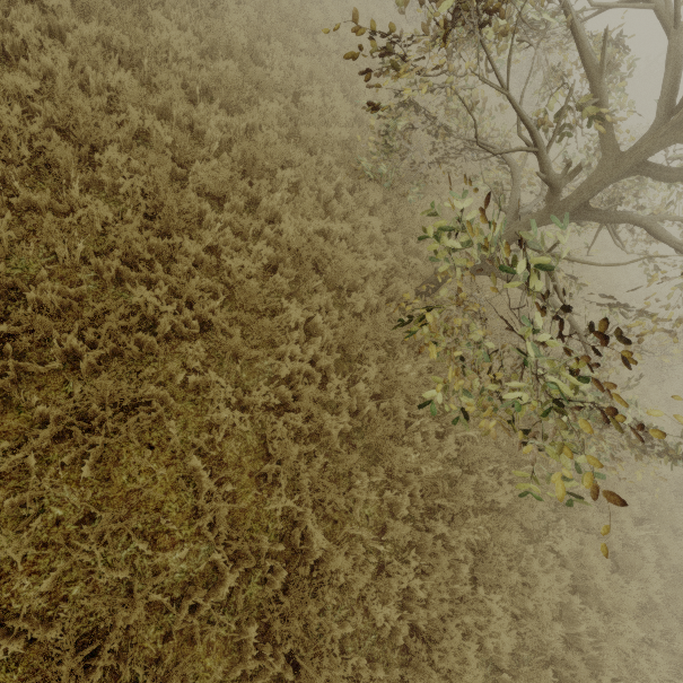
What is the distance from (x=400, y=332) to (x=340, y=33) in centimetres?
934

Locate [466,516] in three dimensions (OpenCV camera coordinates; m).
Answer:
(1.85, 2.58, 5.40)

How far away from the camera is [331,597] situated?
4.30 metres

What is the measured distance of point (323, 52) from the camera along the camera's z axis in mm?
9798

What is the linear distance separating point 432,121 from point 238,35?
4511 millimetres

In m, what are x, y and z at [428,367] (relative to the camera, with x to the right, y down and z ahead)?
(1.58, 0.46, 6.59)

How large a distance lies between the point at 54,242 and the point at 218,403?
282 centimetres

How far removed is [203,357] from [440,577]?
4.21 metres

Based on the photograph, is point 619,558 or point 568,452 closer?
point 568,452

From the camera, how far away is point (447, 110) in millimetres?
6188

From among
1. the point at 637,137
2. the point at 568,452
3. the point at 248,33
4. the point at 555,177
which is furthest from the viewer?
the point at 637,137

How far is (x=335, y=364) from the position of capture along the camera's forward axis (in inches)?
232

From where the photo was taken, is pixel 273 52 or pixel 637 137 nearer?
pixel 273 52

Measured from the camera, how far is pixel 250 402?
4.74 meters

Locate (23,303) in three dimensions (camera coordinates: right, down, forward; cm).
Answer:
(-365, -45, 412)

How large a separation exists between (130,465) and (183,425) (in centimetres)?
68

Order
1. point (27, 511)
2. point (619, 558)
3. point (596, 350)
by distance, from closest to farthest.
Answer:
point (596, 350)
point (27, 511)
point (619, 558)

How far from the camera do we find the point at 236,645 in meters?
3.83

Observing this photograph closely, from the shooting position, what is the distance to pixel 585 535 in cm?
667

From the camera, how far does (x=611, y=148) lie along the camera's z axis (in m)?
4.26

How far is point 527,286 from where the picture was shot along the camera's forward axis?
2306 millimetres

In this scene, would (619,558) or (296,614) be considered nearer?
(296,614)

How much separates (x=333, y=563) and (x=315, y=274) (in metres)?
4.18
